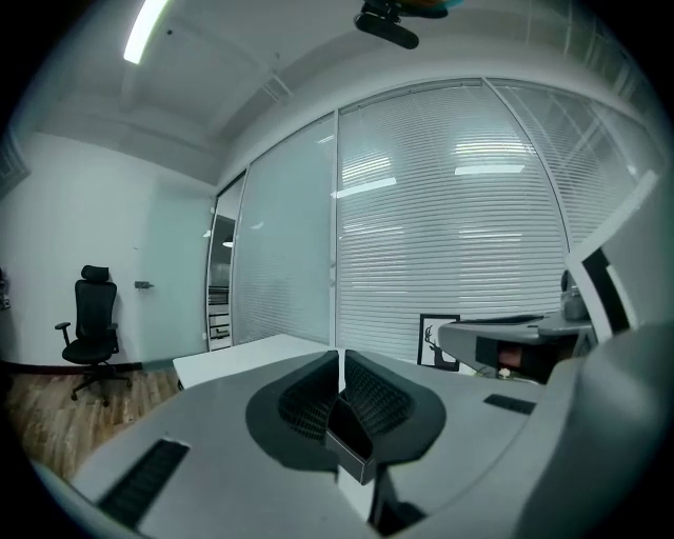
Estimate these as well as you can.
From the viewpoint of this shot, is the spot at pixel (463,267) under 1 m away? Yes
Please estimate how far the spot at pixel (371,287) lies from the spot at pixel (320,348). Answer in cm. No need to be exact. 39 cm
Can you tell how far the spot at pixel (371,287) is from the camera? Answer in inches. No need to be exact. 28 in
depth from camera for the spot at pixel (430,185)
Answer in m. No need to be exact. 0.61 m
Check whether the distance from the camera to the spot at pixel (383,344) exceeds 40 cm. Yes
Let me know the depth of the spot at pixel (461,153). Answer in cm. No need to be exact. 54 cm
